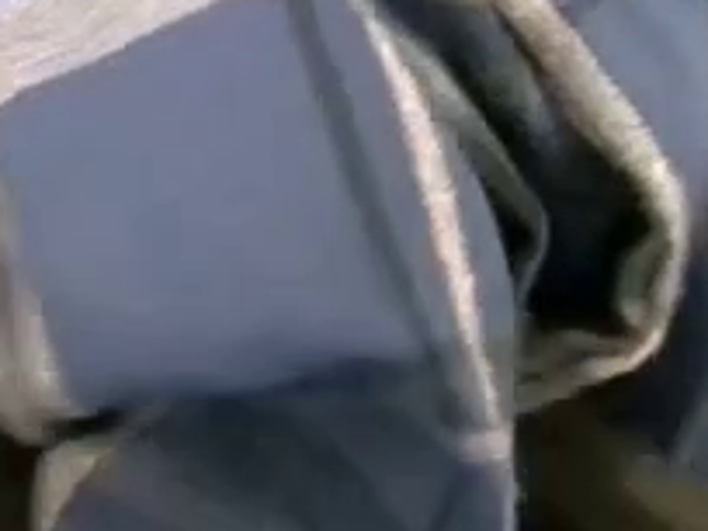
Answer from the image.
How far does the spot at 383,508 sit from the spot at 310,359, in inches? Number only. 0.4
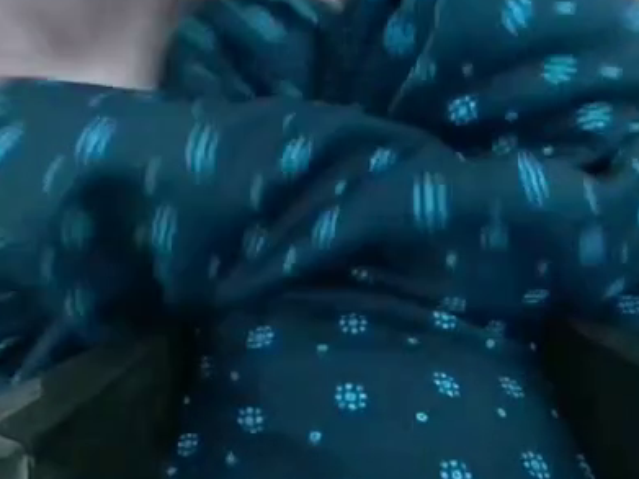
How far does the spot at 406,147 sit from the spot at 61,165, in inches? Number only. 2.2
